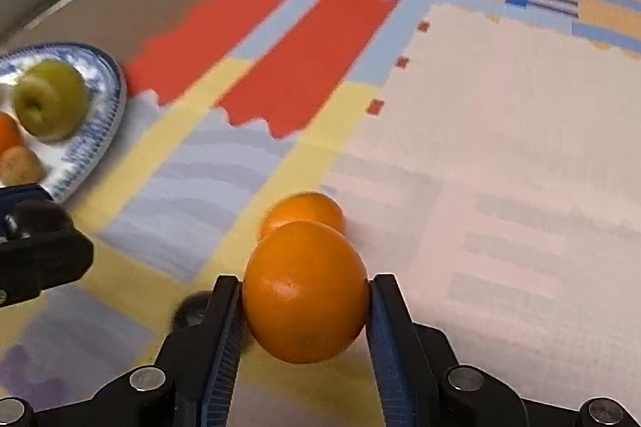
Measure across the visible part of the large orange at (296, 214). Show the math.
Physical size ≈ 3.1 cm
Opposite edges: (264, 216), (343, 212)
Apparent size = √((343 - 264)² + (216 - 212)²) = 79 px
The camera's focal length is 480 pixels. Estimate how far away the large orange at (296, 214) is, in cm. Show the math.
Distance from the camera = focal length · physical size / apparent size = 480 · 3.1 / 79 = 18.8 cm
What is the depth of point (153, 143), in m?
0.262
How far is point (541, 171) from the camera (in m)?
0.222
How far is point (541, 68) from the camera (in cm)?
28.3
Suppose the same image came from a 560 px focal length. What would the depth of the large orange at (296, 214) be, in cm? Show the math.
Distance from the camera = focal length · physical size / apparent size = 560 · 3.1 / 79 = 22.0 cm
